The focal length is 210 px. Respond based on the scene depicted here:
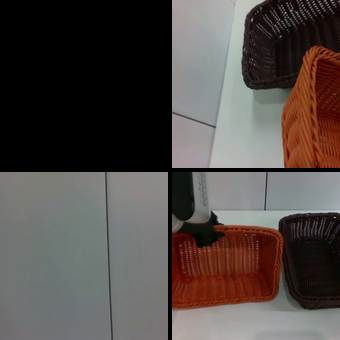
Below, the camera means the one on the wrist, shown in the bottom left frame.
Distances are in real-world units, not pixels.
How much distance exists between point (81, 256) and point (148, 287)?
0.154 m

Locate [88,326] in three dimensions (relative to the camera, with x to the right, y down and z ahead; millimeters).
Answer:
(9, 145, 438)

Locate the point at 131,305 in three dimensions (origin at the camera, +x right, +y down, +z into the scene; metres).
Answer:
(0.099, 0.103, 0.447)

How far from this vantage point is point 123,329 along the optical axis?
44.1 centimetres

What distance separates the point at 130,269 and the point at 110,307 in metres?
0.091

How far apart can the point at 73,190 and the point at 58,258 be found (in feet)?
0.513

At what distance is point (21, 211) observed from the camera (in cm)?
45.9

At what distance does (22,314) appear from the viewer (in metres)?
0.435

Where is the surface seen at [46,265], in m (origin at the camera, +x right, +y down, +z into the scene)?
(-0.079, 0.020, 0.449)

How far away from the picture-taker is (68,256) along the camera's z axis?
1.486 feet

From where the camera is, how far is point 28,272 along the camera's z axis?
0.445 metres

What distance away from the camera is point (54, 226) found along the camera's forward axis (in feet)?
1.506

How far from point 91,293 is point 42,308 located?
0.107m

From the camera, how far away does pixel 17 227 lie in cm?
45.4

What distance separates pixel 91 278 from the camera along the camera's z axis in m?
0.451

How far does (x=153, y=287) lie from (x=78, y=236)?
0.192 metres

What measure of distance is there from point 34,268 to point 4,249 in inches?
3.01

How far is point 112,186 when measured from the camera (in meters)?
0.479
